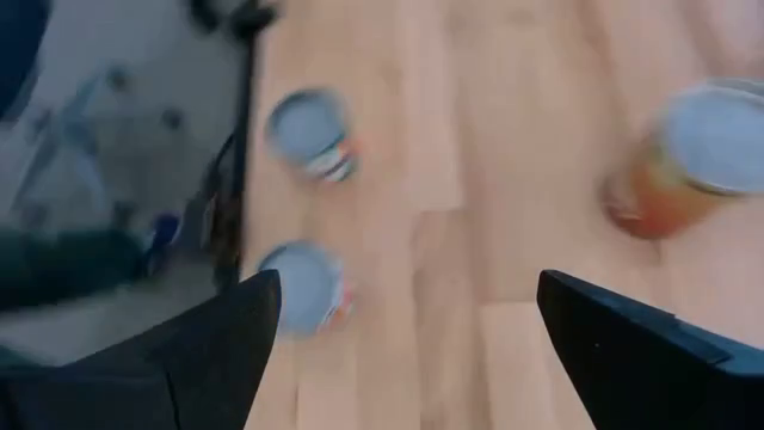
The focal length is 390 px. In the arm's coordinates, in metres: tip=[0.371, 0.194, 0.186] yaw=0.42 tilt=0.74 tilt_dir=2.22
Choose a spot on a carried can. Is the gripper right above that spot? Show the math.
Carried can: pixel (316, 294)
Going straight down, the gripper lands at: (443, 331)
Gap right in the picture ≈ -0.081 m
Gap up in the picture ≈ 0.021 m
Picture right, in the arm's axes = (cos(yaw), sin(yaw)) = (cos(0.42), sin(0.42)) = (0.913, 0.408)
Picture up, in the arm's axes = (-sin(yaw), cos(yaw)) = (-0.408, 0.913)
Move = gap right × picture right + gap up × picture up = -0.081 × (0.913, 0.408) + 0.021 × (-0.408, 0.913) = (-0.083, -0.014) m
Goal = tip + move = (0.371, 0.194) + (-0.083, -0.014) = (0.288, 0.180) m
Distance to move = √((-0.083)² + (-0.014)²) = 0.084 m
Lined up (within 0.02 m)? 0.084 ≥ 0.02, so no
